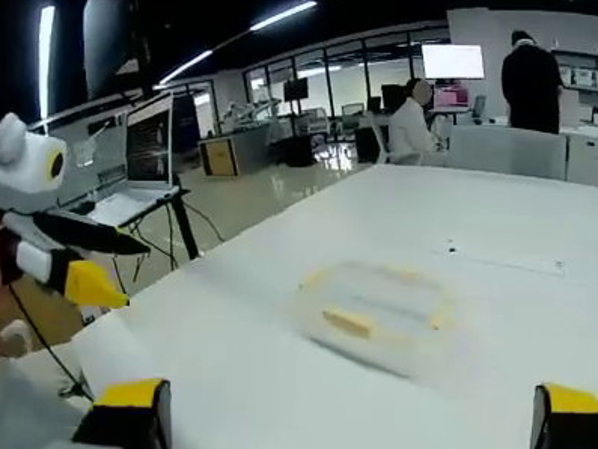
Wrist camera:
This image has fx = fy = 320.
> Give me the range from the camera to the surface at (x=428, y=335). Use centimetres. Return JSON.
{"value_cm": 35.9}
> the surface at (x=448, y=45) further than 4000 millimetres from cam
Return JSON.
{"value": false}
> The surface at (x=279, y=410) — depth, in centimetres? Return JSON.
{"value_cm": 30.2}
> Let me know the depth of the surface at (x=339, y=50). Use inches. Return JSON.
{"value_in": 206.8}
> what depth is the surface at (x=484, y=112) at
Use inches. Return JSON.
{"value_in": 149.4}
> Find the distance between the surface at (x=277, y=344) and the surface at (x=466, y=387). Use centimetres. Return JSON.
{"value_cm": 24.4}
